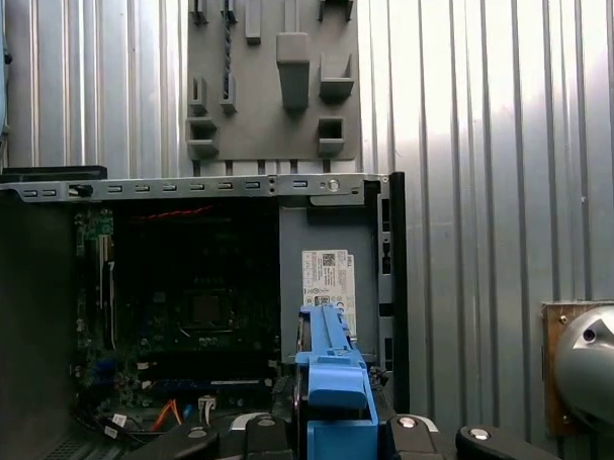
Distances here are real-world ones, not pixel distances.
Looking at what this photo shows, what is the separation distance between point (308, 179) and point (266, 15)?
0.280 metres

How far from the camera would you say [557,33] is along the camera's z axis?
1.630ft

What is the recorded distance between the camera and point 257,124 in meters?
0.484

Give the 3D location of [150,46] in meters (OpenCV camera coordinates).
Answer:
(-0.194, -0.228, 0.494)

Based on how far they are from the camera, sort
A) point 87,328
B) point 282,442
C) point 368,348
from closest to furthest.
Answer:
point 282,442, point 368,348, point 87,328

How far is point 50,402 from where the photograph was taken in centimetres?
41.3

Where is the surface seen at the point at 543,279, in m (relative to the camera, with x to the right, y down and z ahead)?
(0.289, 0.061, 0.485)

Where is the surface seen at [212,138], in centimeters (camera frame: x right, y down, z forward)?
(-11.1, -10.9, 47.4)

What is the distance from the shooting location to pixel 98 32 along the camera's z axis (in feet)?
1.625

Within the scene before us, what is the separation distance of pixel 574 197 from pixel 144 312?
537mm

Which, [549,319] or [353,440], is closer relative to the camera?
[353,440]

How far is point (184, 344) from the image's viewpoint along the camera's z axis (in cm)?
46.6

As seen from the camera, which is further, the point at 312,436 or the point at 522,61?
the point at 522,61

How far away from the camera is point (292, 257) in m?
0.330

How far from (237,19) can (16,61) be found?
28.1 cm

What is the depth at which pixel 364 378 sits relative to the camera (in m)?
0.130

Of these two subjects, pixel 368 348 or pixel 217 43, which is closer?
pixel 368 348

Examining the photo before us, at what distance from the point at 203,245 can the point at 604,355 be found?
45.4 centimetres

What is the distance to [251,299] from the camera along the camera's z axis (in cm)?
46.8

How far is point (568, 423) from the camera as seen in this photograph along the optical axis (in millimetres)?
472

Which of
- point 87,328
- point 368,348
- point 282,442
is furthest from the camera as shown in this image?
point 87,328

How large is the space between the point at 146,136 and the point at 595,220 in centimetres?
56.1

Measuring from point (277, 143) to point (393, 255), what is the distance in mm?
232
